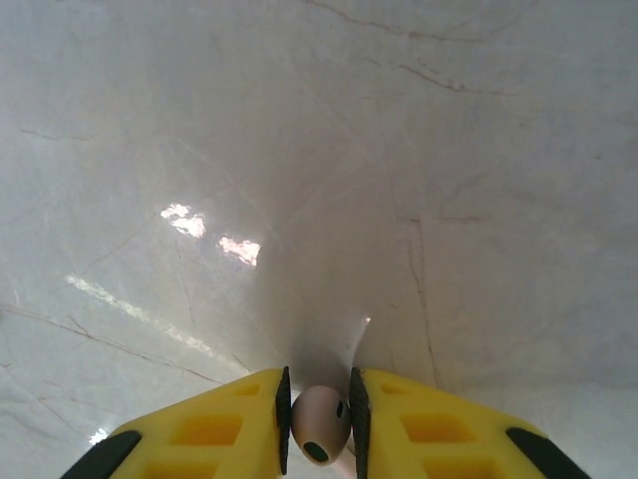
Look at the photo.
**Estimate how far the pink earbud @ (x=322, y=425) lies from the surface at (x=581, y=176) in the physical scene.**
About 69mm

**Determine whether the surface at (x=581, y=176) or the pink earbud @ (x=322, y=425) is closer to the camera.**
The surface at (x=581, y=176)

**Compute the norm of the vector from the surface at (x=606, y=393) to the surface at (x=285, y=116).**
About 84mm

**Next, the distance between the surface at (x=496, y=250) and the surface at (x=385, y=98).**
About 34mm

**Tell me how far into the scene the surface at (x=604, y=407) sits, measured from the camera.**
About 80mm

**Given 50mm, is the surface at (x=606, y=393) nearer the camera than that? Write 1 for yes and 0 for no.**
0

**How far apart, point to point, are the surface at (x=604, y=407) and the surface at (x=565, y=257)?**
About 36mm

